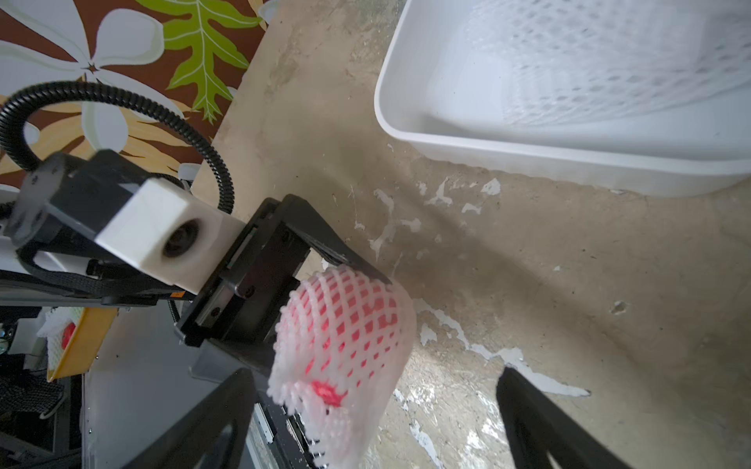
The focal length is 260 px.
Question: Lateral shift needed to align the end effector with the white tray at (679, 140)?
[a] 18.6 centimeters to the left
[b] 18.6 centimeters to the right
Answer: [b]

Question: What's the along-axis gap between the gripper tips and the white tray?
[a] 10.7 centimeters
[b] 22.8 centimeters
Answer: [a]

Question: Tell me whether the white tray is above or below the gripper axis in the wrist view, and how far.
[a] 6.3 centimeters down
[b] 6.3 centimeters up
Answer: [b]

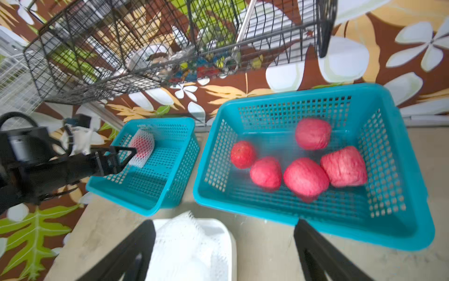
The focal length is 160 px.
Question: Lateral shift needed to align the end effector with the teal basket at (379, 213)?
[a] 25.2 centimeters to the right
[b] 25.2 centimeters to the left
Answer: [a]

Question: What's the along-axis gap between the gripper tips and the teal basket at (379, 213)?
[a] 11.9 centimeters
[b] 20.5 centimeters
Answer: [a]

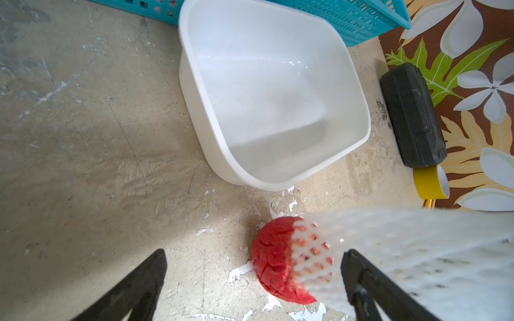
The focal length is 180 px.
Question: Lateral shift needed to align the end effector with the white tub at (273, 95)?
[a] 2.5 centimeters to the right
[b] 2.5 centimeters to the left
Answer: [a]

Question: What's the along-axis gap between the gripper tips and the white tub?
[a] 19.6 centimeters
[b] 76.8 centimeters
[c] 38.8 centimeters
Answer: [a]

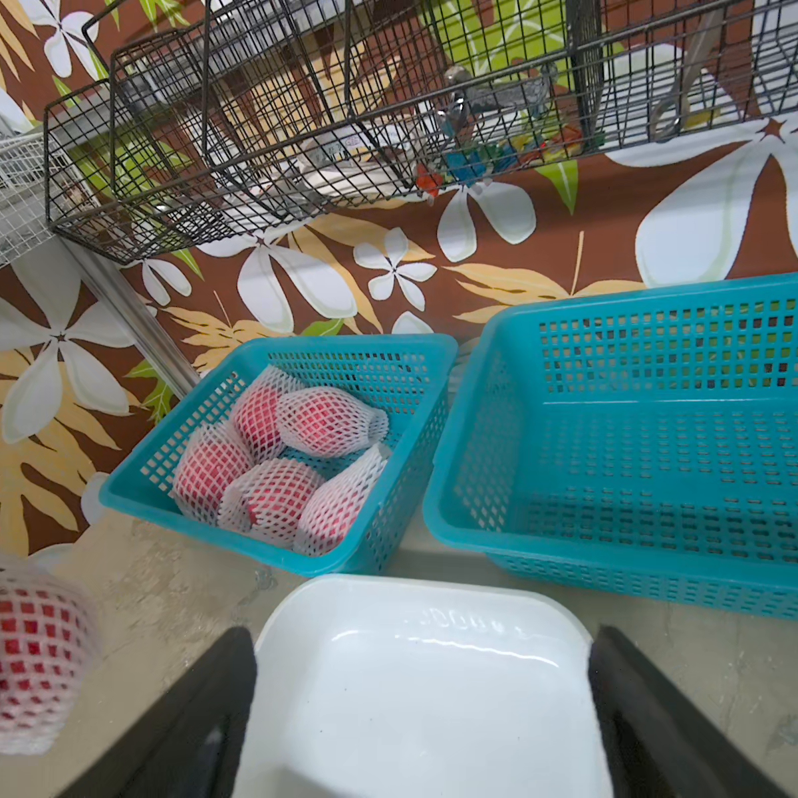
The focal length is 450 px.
Question: Lateral shift needed to align the end effector with the teal basket at (392, 370)?
[a] 3.4 centimeters to the left
[b] 3.4 centimeters to the right
Answer: [a]

Question: What's the along-axis gap between the gripper tips and the teal basket at (392, 370)?
[a] 41.6 centimeters
[b] 29.0 centimeters
Answer: [a]

